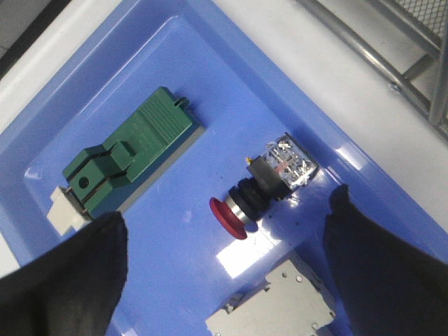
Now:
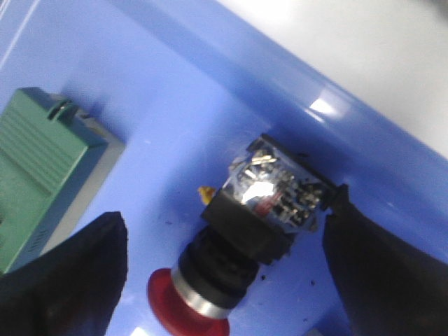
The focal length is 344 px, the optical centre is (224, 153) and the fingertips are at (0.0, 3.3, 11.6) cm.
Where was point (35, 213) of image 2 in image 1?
[156, 152]
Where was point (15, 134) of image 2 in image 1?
[153, 109]
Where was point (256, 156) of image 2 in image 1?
[280, 143]
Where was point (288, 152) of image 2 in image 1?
[297, 144]
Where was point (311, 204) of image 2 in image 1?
[303, 171]
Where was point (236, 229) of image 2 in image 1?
[264, 177]
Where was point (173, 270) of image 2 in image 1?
[225, 196]
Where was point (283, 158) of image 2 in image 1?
[294, 146]
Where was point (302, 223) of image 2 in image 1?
[297, 179]
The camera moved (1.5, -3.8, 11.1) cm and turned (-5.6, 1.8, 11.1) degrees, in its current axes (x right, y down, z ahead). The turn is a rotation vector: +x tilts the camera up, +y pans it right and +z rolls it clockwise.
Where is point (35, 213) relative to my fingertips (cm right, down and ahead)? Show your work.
Same point in image 1: (156, 152)
Lens distortion: small
Corrected for the turn = (156, 152) rotated by (5.6, -1.8, -11.1) degrees = (142, 133)
Shift in x = 142 - 35 = 107 px
Pixels from centre = 142 - 224 = -82 px
Depth = (focal length · move right - pixels from centre · move ahead) / shift = (344 · 1.5 - (-82) · 11.1) / 107 = (516 - (-910.2)) / 107 = 1426.2 / 107 = 13.3 cm
Right of the camera = (x - centre x) · depth / focal length = (35 - 224) · 13.3 / 344 = -7.3 cm
Down from the camera = (y - centre y) · depth / focal length = (213 - 153) · 13.3 / 344 = 2.3 cm
Offset = (right, down, depth) - fingertips = (-7.3, 2.3, 13.3) - (0.0, 3.3, 11.6) = (-7.3, -1.0, 1.7) cm
Would the fingertips close on that exact spot? no
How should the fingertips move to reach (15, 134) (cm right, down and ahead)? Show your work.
Same point in image 1: (153, 109)
Lens distortion: small
Corrected for the turn = (153, 109) rotated by (5.6, -1.8, -11.1) degrees = (130, 90)
Shift in x = 130 - 15 = 115 px
Pixels from centre = 130 - 224 = -94 px
Depth = (focal length · move right - pixels from centre · move ahead) / shift = (344 · 1.5 - (-94) · 11.1) / 115 = (516 - (-1043.4)) / 115 = 1559.4 / 115 = 13.6 cm
Right of the camera = (x - centre x) · depth / focal length = (15 - 224) · 13.6 / 344 = -8.3 cm
Down from the camera = (y - centre y) · depth / focal length = (134 - 153) · 13.6 / 344 = -0.8 cm
Offset = (right, down, depth) - fingertips = (-8.3, -0.8, 13.6) - (0.0, 3.3, 11.6) = (-8.3, -4.1, 2.0) cm
Would the fingertips close on that exact spot? no
